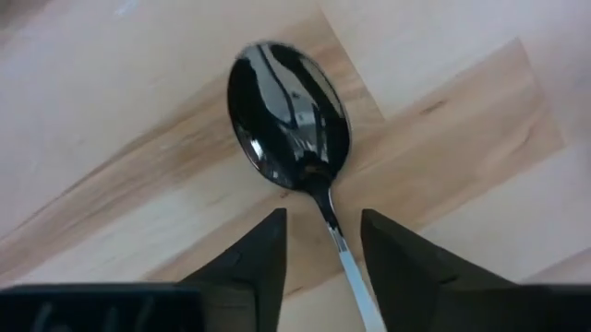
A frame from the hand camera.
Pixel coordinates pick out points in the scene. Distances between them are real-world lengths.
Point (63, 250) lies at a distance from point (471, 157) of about 160 mm.
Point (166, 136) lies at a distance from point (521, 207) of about 134 mm.
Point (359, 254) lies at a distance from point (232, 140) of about 66 mm.
